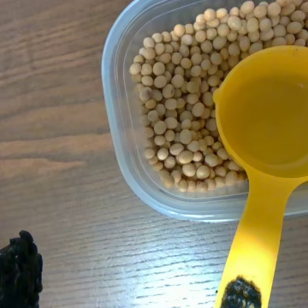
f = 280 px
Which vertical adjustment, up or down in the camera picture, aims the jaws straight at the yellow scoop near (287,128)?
Direction: up.
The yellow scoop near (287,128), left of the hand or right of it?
It's right for the yellow scoop near (287,128).
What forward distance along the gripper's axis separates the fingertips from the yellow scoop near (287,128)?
The yellow scoop near (287,128): 2.6 inches.
